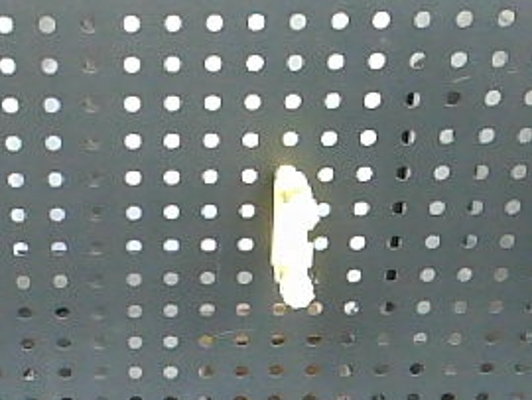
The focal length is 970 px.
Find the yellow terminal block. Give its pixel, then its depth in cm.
(292, 251), 36.7 cm
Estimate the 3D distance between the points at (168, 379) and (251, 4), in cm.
16.9
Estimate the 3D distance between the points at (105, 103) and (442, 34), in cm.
13.2
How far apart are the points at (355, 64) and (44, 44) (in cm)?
12.0
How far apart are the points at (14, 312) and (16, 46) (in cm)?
11.6
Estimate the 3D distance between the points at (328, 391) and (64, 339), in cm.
12.2
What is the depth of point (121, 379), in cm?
43.7
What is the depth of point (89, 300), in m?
0.420
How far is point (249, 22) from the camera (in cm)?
36.8
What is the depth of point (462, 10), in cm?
36.9
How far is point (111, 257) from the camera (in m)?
0.411
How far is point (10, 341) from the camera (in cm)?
42.7
